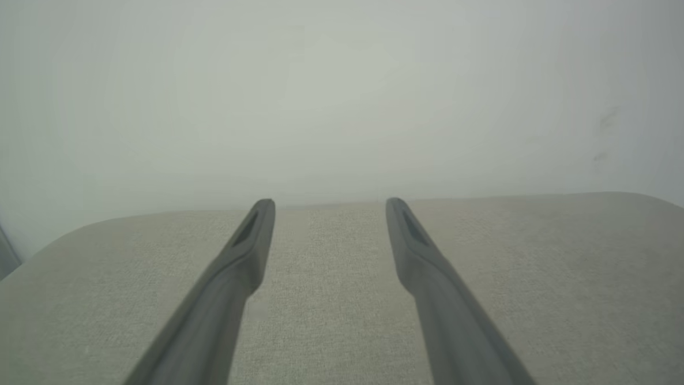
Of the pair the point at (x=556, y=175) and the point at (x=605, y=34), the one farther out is the point at (x=556, y=175).
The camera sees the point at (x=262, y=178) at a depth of 24.4 inches.
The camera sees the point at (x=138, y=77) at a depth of 20.0 inches.
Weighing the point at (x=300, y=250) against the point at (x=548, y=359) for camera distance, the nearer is the point at (x=548, y=359).
